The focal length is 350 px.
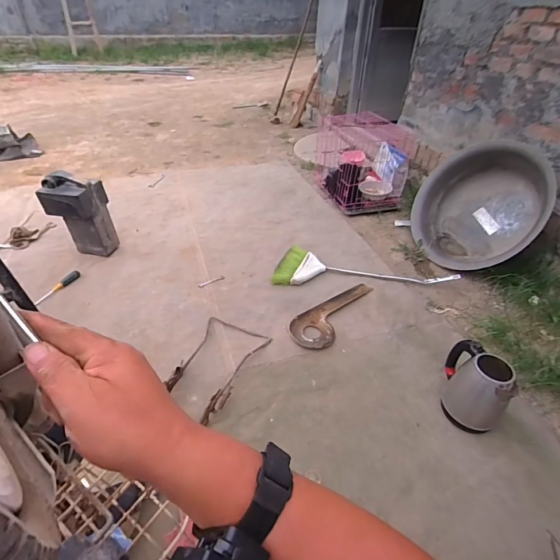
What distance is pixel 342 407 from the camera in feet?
3.480

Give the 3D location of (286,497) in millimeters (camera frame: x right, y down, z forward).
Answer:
(4, 148, 239)

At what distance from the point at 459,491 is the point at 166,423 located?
0.901 metres

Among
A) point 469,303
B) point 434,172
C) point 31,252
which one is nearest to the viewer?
point 469,303

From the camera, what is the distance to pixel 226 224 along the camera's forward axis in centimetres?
190.6

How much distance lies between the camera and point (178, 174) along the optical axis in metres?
2.426

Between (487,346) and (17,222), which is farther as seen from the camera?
(17,222)

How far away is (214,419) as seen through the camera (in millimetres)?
1021

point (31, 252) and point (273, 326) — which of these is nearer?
point (273, 326)

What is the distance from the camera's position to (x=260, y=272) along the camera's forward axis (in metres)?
1.555

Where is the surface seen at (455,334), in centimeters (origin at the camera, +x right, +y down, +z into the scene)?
(64.9, 20.3, 129.4)

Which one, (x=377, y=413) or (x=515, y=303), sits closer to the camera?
(x=377, y=413)

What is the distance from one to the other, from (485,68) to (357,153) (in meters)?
0.781

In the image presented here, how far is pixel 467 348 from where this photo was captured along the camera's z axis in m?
0.968

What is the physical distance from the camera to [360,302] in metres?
1.425

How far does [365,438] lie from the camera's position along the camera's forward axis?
959 millimetres

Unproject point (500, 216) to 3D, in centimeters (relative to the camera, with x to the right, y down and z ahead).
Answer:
(104.8, -30.2, 166.5)

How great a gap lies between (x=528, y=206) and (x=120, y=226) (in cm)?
194.0

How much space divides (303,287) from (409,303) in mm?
442

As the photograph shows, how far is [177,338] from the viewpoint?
4.177 ft

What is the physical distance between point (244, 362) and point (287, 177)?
144.4 cm

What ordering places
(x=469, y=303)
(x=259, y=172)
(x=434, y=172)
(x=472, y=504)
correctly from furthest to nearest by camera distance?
(x=259, y=172) → (x=434, y=172) → (x=469, y=303) → (x=472, y=504)

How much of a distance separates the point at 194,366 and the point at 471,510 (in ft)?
2.705
